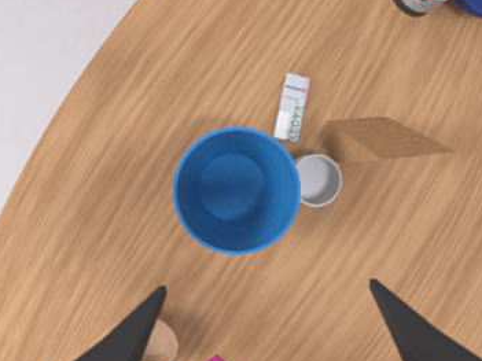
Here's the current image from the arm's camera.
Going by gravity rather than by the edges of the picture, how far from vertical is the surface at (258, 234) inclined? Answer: approximately 10°
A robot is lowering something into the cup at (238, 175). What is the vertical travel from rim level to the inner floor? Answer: approximately 6.9 cm
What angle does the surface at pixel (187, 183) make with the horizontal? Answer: approximately 78°
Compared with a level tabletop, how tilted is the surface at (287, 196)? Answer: approximately 81°
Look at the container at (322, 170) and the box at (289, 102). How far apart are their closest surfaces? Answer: approximately 1.4 cm
